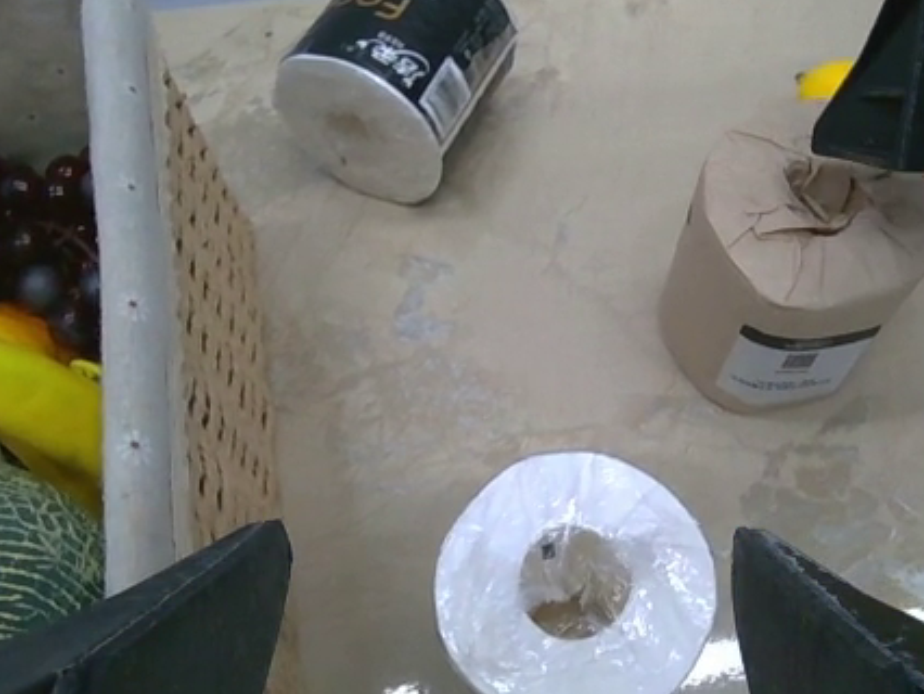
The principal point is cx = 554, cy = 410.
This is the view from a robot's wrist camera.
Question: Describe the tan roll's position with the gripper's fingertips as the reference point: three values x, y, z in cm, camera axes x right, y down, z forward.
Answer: [11.0, -9.0, 19.7]

